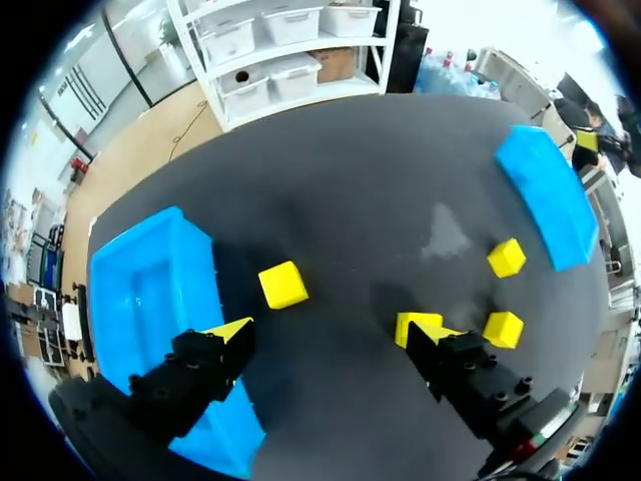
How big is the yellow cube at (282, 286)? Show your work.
Physical size ≈ 3.3 cm
Opposite edges: (275, 267), (290, 305)
Size in pixels = sqrt((290 - 275)^2 + (305 - 267)^2) = 41 px
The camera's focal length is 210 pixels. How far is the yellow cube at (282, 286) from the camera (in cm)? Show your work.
Distance = focal length * physical size / size in pixels = 210 * 3.3 / 41 = 16.9 cm
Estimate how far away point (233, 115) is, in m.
1.046
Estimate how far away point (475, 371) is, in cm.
5.2
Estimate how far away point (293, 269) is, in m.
0.167
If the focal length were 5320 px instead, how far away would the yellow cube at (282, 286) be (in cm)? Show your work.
Distance = focal length * physical size / size in pixels = 5320 * 3.3 / 41 = 428.2 cm
